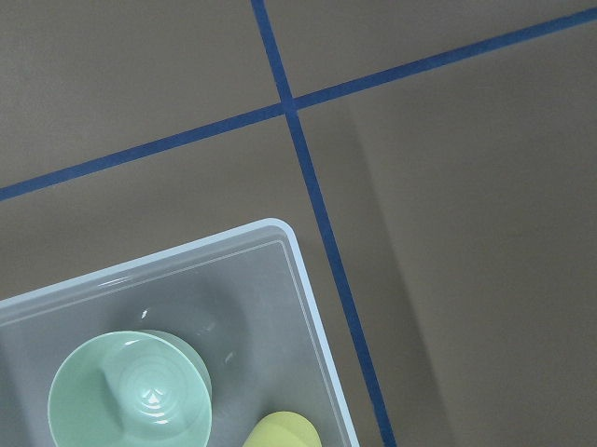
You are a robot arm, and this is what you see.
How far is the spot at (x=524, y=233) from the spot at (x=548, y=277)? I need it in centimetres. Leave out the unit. 4.0
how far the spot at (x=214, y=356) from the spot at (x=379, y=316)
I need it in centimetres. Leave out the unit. 13.8
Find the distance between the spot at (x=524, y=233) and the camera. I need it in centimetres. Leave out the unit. 34.6
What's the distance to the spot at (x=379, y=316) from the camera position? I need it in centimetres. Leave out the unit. 35.0
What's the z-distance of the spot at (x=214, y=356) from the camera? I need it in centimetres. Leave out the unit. 35.3
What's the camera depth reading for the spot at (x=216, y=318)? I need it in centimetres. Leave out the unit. 35.2
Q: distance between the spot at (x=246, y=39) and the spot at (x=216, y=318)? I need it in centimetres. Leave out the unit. 22.7
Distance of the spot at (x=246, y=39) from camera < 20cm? no
